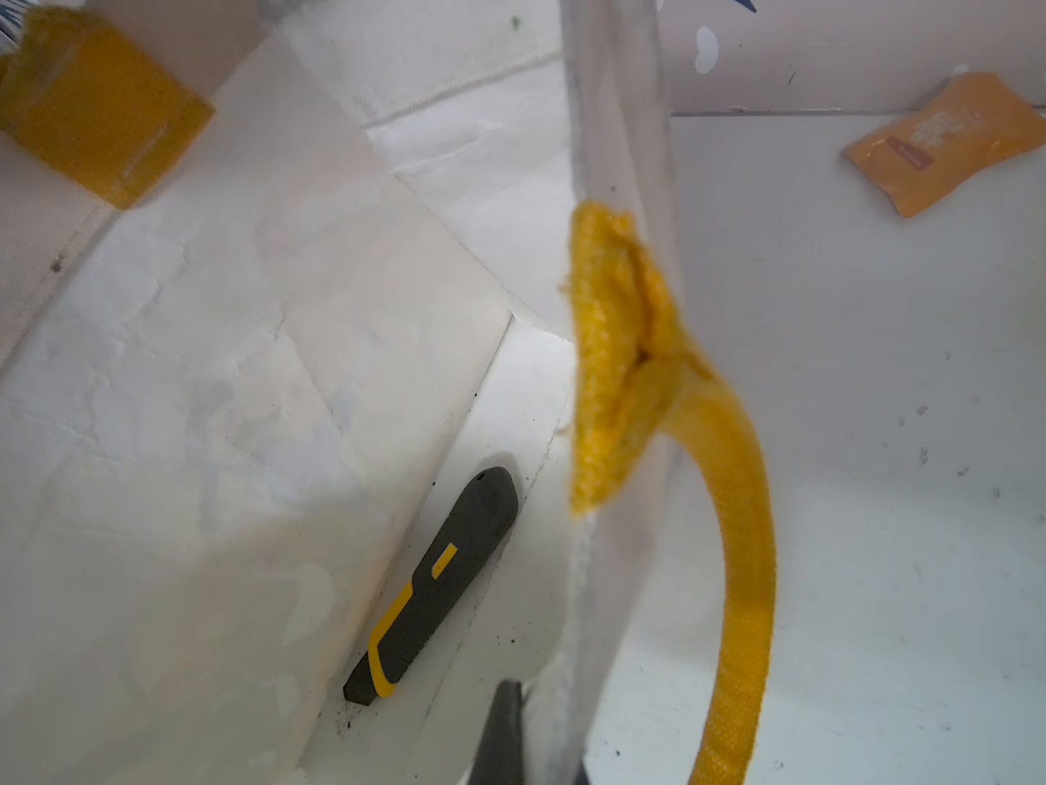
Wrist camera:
Q1. the orange packet near (x=978, y=124) broader than 10 centimeters
Yes or no?
A1. no

Q2. What's the depth of the orange packet near (x=978, y=124) in this frame (centimeters)?
A2. I'd say 30 centimeters.

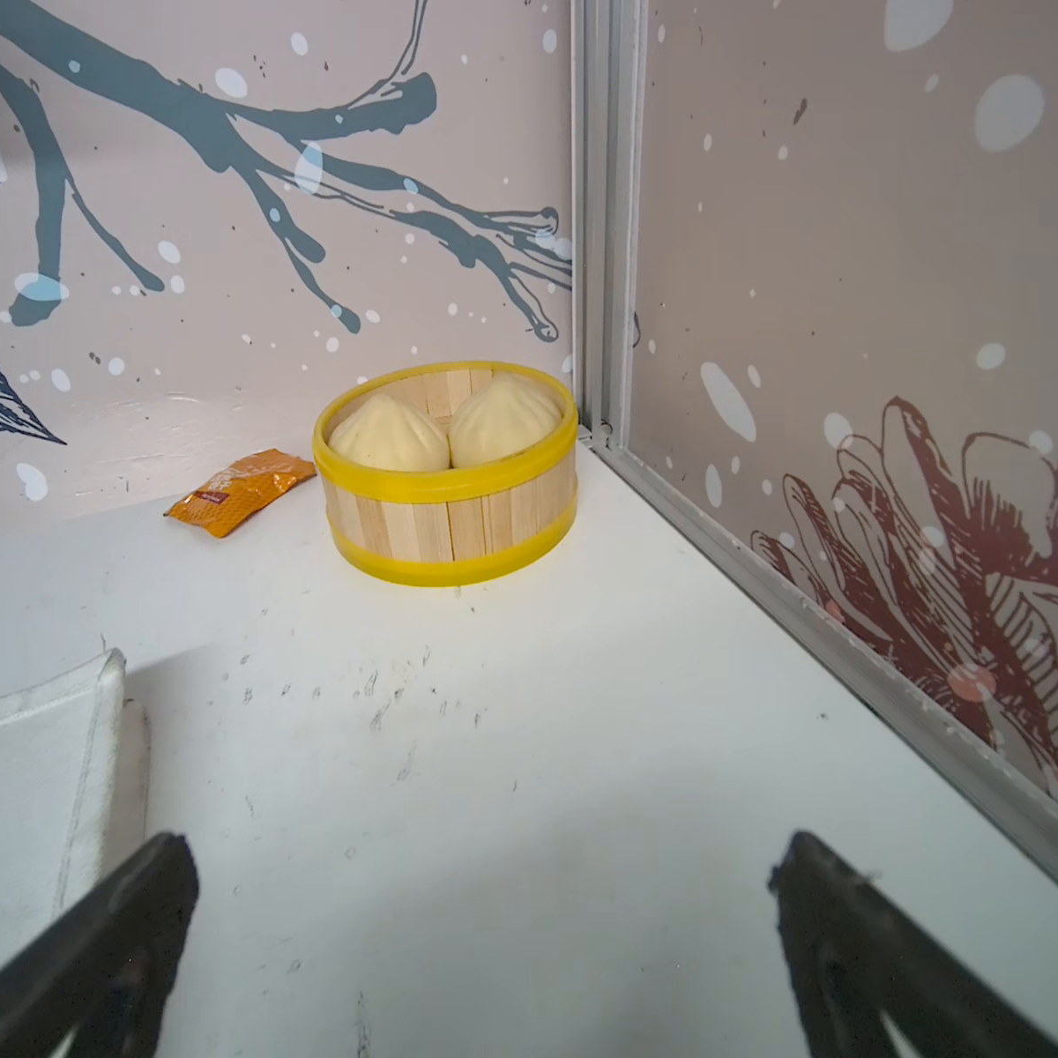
Q3. the yellow-rimmed bamboo steamer near (x=442, y=526) broader than 35 centimeters
Yes or no?
A3. no

Q4. What's the depth of the orange snack packet near (x=259, y=479) in this frame (centimeters)?
A4. I'd say 44 centimeters.

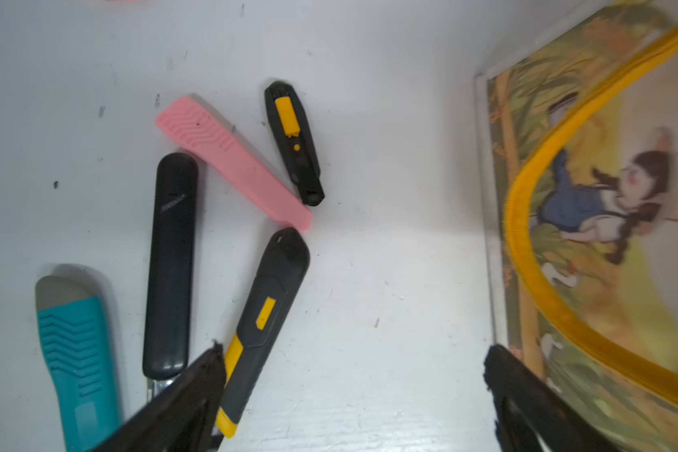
Q5. What's the depth of the pink cutter near (x=189, y=125) in this frame (centimeters)?
A5. I'd say 22 centimeters.

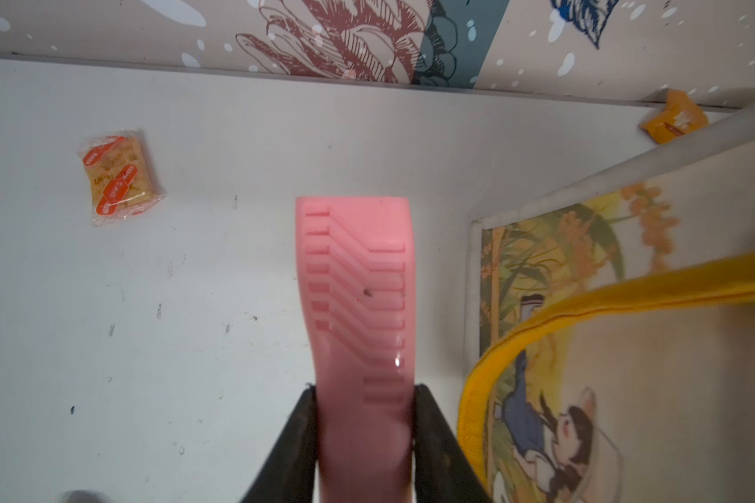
Q6. What's the depth of the snack near (x=123, y=189) in this frame (centimeters)?
A6. I'd say 28 centimeters.

